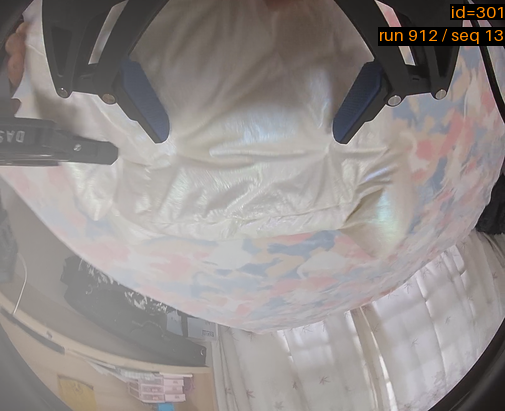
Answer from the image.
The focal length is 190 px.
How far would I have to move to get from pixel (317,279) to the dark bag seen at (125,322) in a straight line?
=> 73.8 cm
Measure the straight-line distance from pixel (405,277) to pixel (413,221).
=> 58.4 cm
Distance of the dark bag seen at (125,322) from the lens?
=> 52.8 cm
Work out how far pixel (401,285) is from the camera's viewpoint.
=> 80.7 cm
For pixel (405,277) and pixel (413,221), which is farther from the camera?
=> Pixel (405,277)
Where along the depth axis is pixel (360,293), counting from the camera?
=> 64.8 cm
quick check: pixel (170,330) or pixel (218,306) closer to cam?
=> Pixel (218,306)
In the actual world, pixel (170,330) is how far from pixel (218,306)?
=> 50.3 cm
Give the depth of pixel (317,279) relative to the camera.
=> 46.2 cm
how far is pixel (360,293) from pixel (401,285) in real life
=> 46.9 cm
